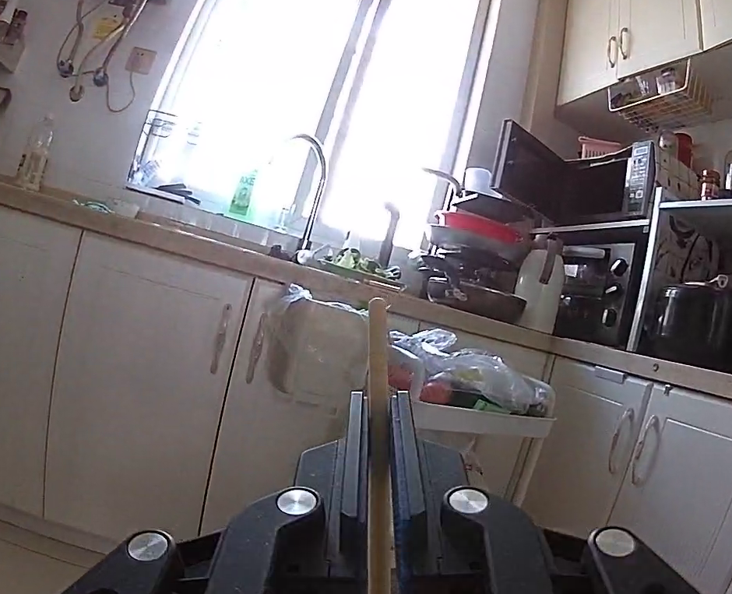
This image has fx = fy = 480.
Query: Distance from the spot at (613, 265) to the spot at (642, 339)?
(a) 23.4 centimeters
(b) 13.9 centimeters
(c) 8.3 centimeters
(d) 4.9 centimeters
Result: (a)
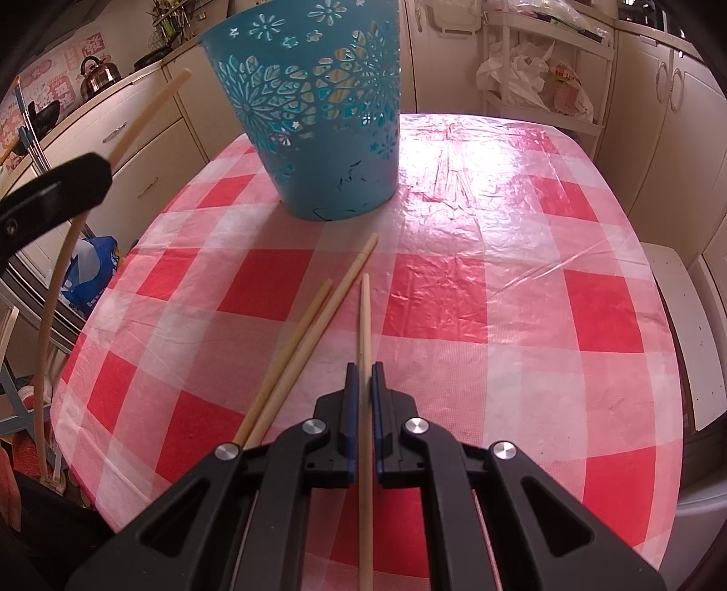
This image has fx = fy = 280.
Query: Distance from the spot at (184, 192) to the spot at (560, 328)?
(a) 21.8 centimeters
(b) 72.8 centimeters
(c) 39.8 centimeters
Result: (c)
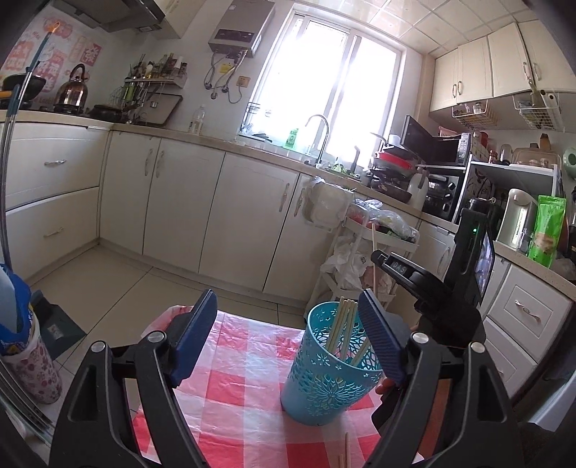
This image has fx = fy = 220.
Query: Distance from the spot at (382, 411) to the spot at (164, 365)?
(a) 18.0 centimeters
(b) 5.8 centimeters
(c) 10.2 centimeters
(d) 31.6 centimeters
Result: (a)
